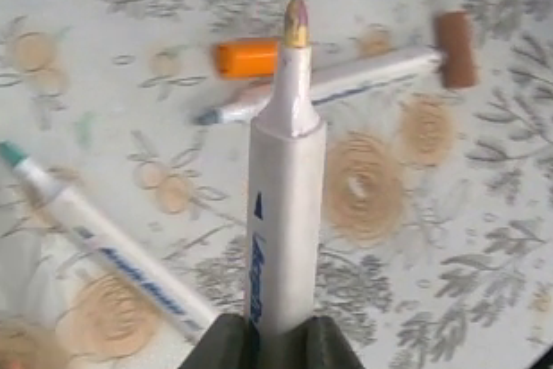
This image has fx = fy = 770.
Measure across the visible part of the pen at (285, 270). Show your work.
Real size: about 1.2 cm
Opposite edges: (249, 268), (315, 272)
Apparent size = sqrt((315 - 249)^2 + (272 - 268)^2) = 66 px
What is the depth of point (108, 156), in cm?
23.8
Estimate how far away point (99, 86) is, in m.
0.238
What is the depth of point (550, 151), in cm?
35.3
